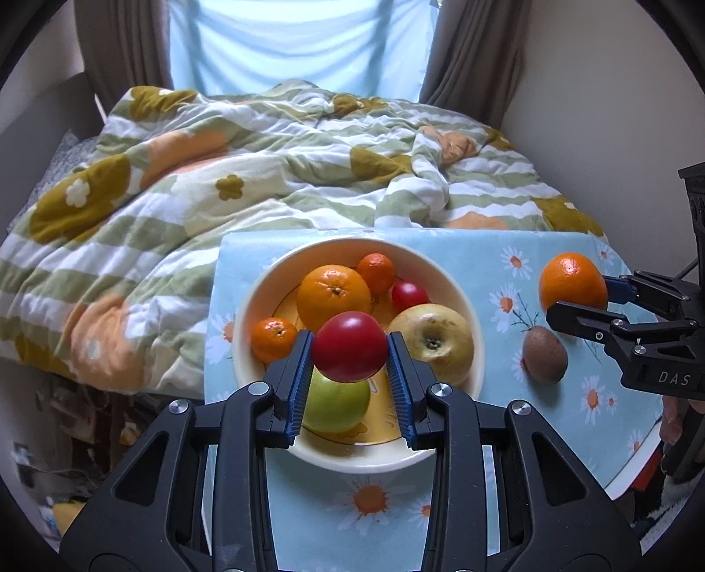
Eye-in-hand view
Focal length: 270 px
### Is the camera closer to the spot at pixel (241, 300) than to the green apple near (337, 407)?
nope

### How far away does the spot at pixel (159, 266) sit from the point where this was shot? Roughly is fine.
It's 46 cm away.

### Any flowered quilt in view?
yep

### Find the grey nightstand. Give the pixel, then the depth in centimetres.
I can't answer that: there isn't a grey nightstand in the photo.

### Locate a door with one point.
I can't find the door in this picture.

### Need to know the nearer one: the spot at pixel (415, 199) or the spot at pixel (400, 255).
That's the spot at pixel (400, 255).

